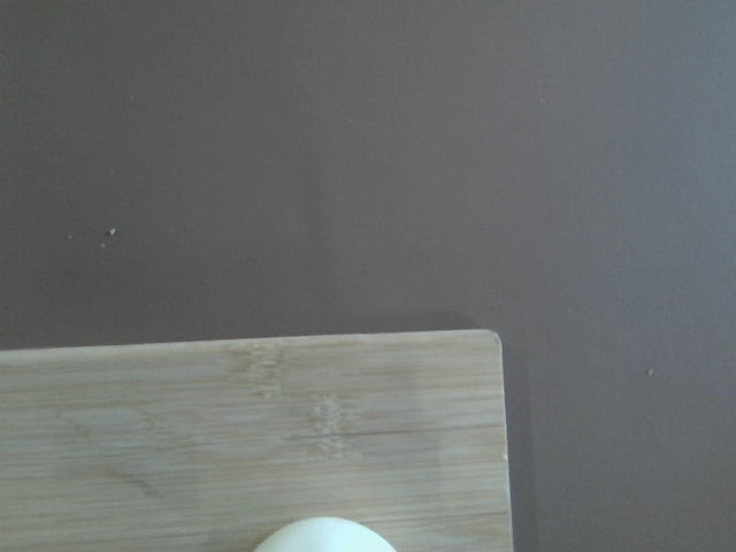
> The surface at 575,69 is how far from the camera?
About 21.9cm
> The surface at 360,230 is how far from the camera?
About 20.9cm
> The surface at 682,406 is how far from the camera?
About 21.6cm
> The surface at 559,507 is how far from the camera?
About 20.9cm
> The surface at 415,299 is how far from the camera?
About 20.9cm
